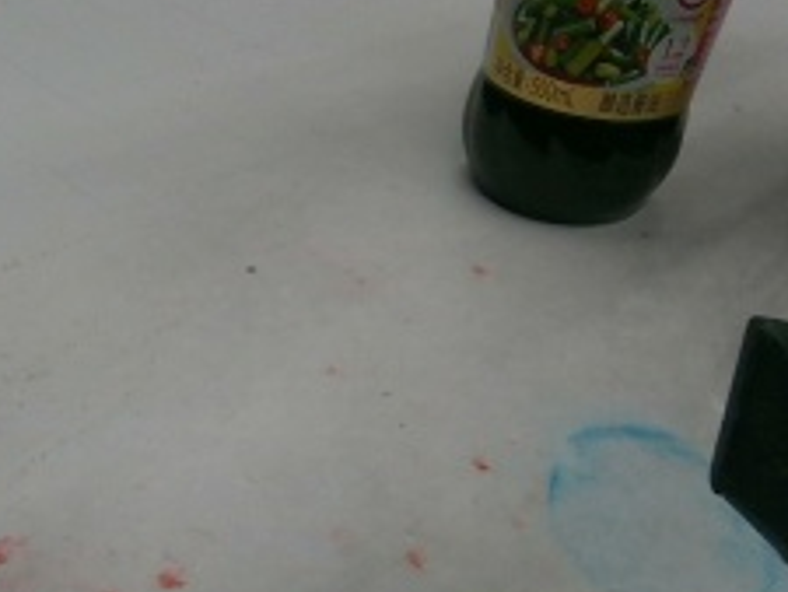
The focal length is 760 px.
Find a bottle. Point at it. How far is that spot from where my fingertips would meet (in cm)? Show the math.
Where the fingertips would meet: at (335, 360), depth: about 10.8 cm
Bottle: at (583, 92), depth: about 20.3 cm
Forward = object depth - fingertip depth = 20.3 - 10.8 = 9.5 cm
Right of the fingertips: about 7.1 cm
Down from the fingertips: about -7.6 cm
Straight-line distance = sqrt(forward^2 + right^2 + down^2) = sqrt(9.5^2 + 7.1^2 + (-7.6)^2) = 14.1 cm
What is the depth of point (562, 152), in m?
0.215
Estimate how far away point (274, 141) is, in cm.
26.3
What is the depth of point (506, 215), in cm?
23.7
